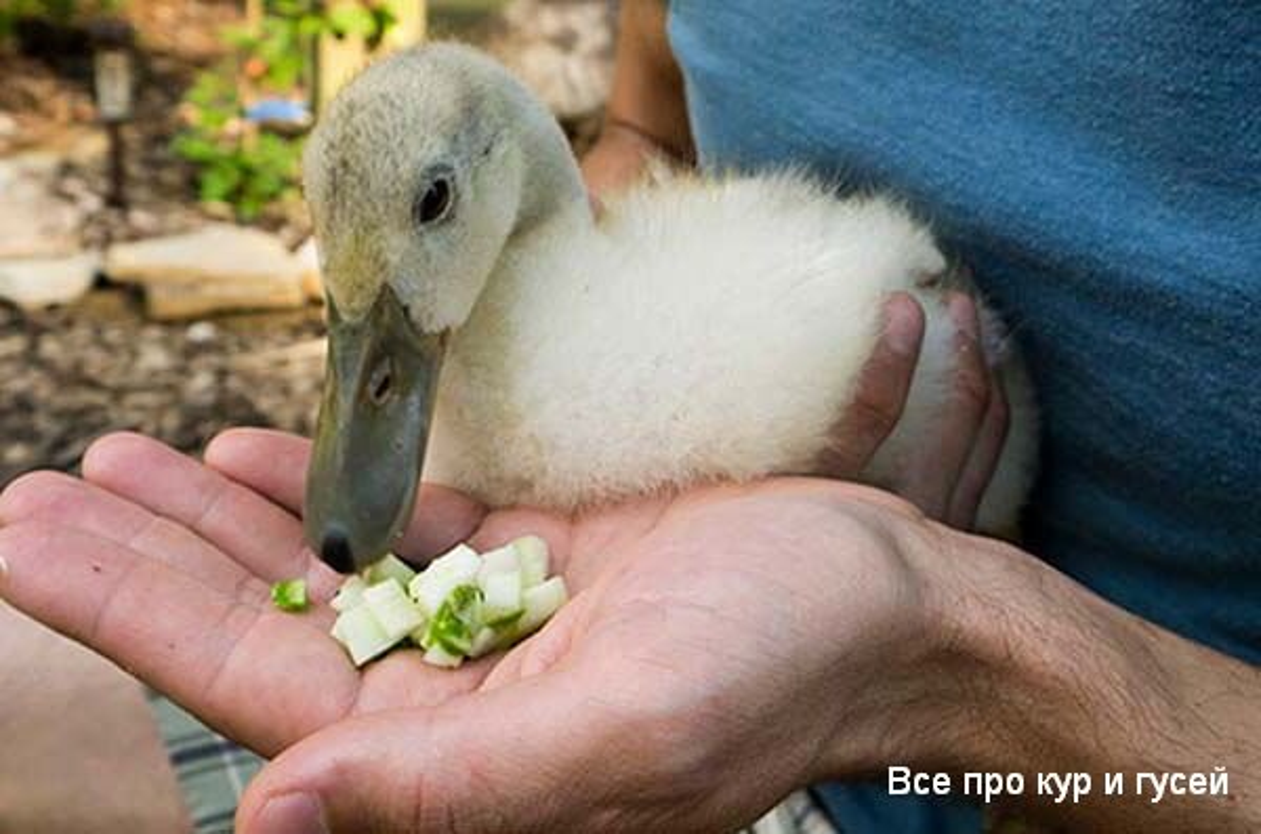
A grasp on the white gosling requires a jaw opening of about 81 millimeters.
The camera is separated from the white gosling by 591 millimeters.
